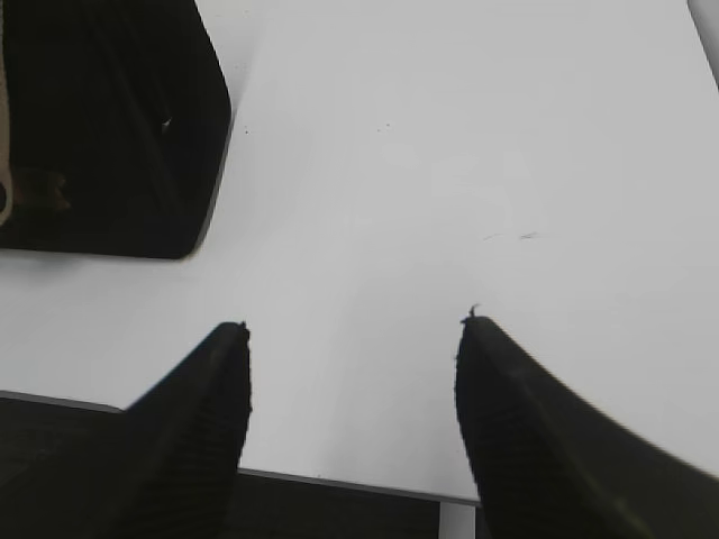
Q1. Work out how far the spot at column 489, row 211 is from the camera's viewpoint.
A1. Relative to the camera, the spot at column 489, row 211 sits at a depth of 0.420 meters.

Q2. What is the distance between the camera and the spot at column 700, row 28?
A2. From where the picture was taken, the spot at column 700, row 28 is about 0.552 meters away.

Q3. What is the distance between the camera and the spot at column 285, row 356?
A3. From the viewpoint of this photo, the spot at column 285, row 356 is 0.354 meters away.

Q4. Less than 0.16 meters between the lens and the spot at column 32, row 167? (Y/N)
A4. N.

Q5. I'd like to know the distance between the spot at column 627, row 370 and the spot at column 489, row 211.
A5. Measured in 3D, the distance from the spot at column 627, row 370 to the spot at column 489, row 211 is 0.144 meters.

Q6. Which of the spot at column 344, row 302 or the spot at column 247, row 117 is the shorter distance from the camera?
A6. Of the spot at column 344, row 302 and the spot at column 247, row 117, the lower depth value goes to the spot at column 344, row 302.

